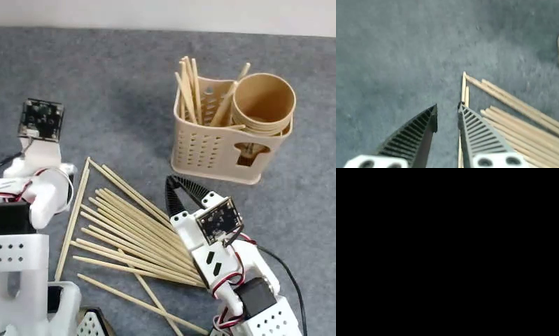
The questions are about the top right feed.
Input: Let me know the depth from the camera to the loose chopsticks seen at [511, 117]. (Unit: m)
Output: 0.217 m.
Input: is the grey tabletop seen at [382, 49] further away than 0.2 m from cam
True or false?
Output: True.
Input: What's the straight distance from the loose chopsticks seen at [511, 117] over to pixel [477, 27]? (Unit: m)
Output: 0.143 m.
